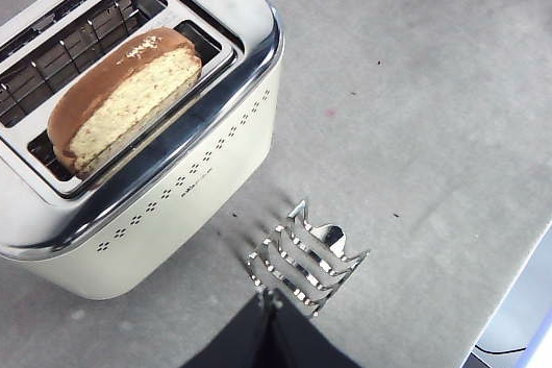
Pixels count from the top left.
Which way, right or left, is the wrong direction to pan the camera to centre the toaster?
A) right
B) left
A) right
Suppose the left side of the image were blacked out. Would the toaster be hidden?
A) yes
B) no
A) yes
